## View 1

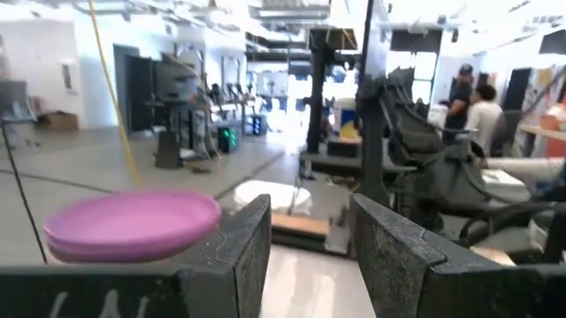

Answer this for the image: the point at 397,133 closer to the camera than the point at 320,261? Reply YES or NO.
YES
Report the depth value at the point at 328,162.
~39.5 inches
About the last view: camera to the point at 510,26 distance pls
~167.3 inches
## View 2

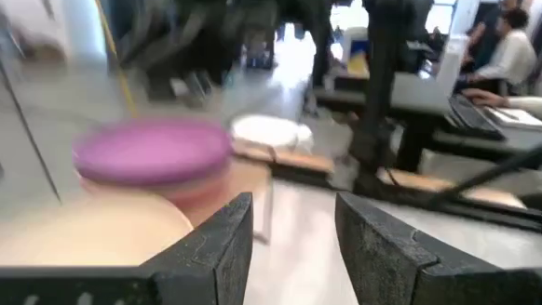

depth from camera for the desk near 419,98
~39.4 inches
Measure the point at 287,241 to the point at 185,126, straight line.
~10.7 inches
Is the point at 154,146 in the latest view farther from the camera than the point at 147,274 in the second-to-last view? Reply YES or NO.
YES
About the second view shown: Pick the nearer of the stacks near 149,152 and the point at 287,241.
the stacks near 149,152
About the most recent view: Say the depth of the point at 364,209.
~3.3 inches
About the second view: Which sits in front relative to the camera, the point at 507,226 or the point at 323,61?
the point at 507,226
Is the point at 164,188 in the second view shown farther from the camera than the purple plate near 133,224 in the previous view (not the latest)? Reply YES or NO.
NO
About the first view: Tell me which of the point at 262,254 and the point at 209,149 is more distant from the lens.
the point at 209,149
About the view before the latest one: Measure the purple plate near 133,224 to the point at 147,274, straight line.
~15.2 inches
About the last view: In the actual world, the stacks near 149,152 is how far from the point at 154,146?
~0.7 inches
